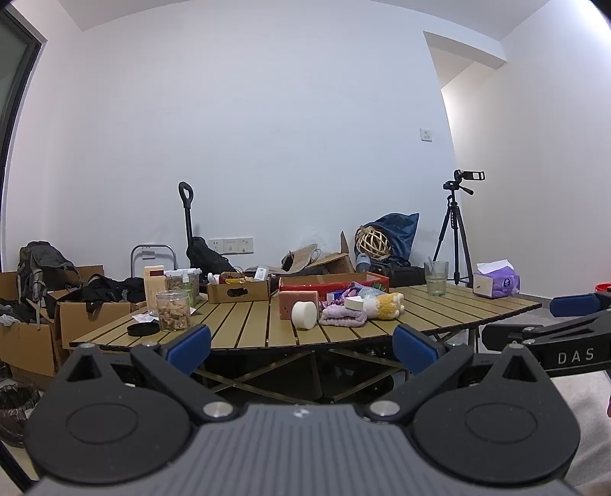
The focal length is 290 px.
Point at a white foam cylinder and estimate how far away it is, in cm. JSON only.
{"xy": [304, 314], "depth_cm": 60.0}
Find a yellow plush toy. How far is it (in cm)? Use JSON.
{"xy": [385, 305], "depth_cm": 62.0}
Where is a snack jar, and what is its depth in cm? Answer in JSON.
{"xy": [174, 310], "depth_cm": 61.8}
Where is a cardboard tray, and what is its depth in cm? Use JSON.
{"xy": [239, 292], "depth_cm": 96.5}
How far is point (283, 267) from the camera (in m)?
1.397
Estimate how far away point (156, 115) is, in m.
1.481
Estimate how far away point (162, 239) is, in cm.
151.9
